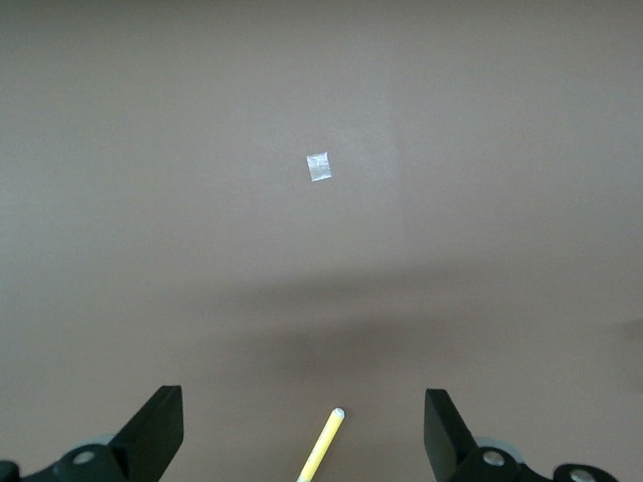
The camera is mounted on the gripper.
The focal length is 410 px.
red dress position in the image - Not visible.
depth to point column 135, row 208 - 497 mm.
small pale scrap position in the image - column 320, row 167
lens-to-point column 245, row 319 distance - 503 mm.
